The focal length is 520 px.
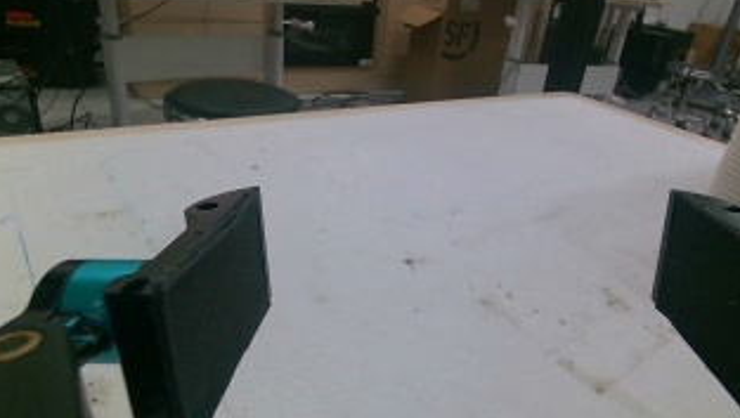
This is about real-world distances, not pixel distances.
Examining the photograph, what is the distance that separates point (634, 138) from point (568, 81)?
1.015 metres

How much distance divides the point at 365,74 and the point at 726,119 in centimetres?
226.2

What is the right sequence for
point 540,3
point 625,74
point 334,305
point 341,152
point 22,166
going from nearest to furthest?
point 334,305 → point 22,166 → point 341,152 → point 540,3 → point 625,74

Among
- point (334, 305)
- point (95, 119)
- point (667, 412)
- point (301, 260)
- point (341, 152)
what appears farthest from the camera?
point (95, 119)

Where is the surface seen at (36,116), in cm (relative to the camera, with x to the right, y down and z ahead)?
(-93.4, -26.0, 153.1)

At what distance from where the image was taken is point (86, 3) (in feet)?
7.320

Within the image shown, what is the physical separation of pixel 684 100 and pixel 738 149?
328.2cm

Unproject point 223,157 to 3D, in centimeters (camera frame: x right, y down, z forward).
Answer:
(-11.0, -3.9, 40.0)

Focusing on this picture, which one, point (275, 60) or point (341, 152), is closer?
point (341, 152)

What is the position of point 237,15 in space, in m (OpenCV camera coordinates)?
(-0.535, -0.794, 2.157)

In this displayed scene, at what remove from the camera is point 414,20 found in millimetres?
2714

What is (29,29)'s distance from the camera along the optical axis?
2400 mm

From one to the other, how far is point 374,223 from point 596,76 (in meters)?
2.552

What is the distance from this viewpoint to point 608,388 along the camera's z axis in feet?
0.706

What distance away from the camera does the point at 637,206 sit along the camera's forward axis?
39.5 cm

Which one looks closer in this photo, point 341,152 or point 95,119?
point 341,152

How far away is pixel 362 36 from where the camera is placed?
2916 mm

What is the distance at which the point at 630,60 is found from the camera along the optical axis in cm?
306.3

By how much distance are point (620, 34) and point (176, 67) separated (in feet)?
7.641

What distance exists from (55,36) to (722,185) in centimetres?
256.5

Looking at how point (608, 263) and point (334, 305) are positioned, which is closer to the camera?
point (334, 305)

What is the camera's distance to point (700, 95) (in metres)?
3.129

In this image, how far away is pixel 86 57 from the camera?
231.2cm
